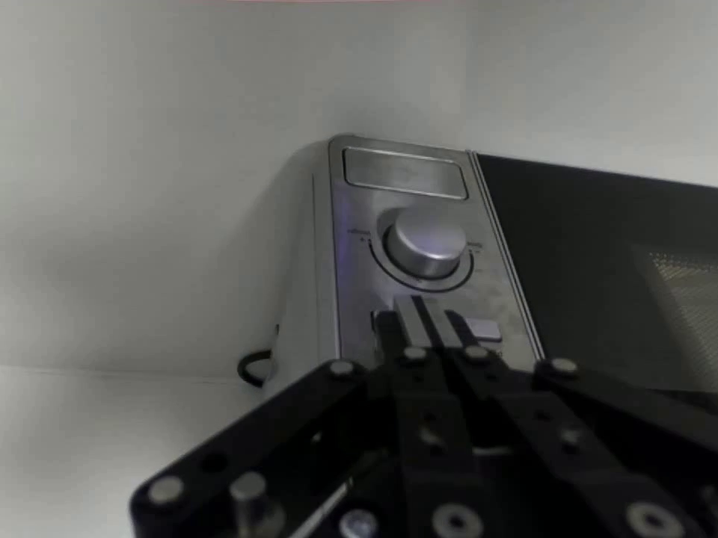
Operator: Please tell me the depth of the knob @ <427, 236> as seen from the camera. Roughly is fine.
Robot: Approximately 0.20m.
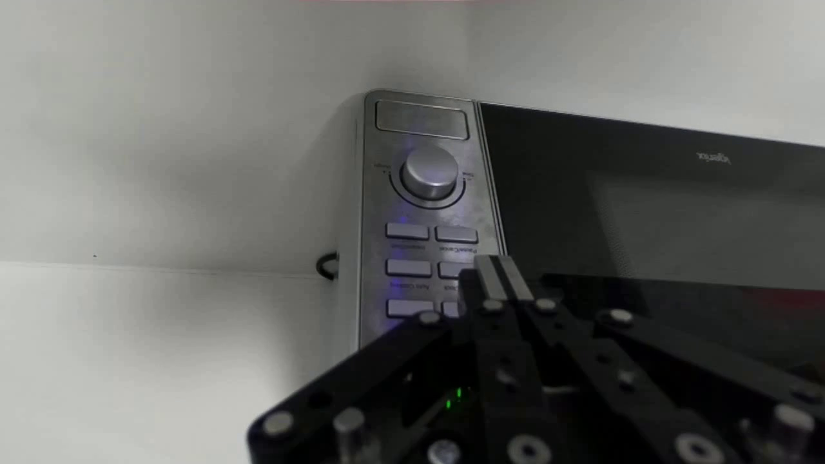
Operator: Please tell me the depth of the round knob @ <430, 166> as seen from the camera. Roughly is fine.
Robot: Approximately 0.24m.
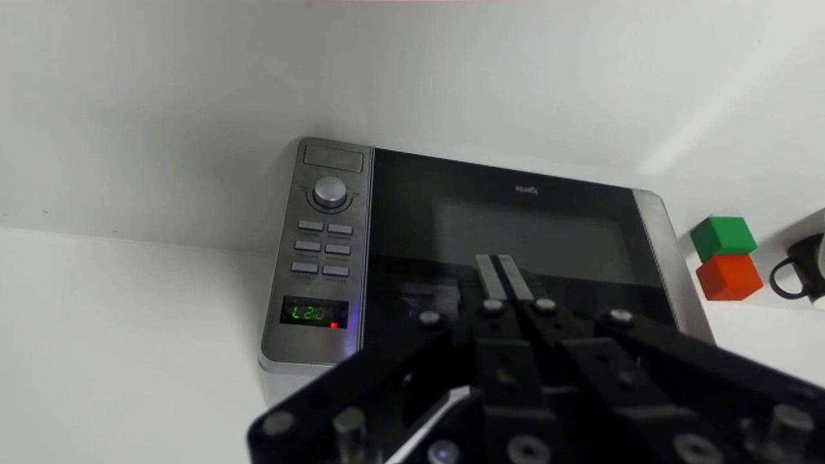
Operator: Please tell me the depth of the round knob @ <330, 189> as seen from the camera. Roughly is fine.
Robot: Approximately 0.42m.
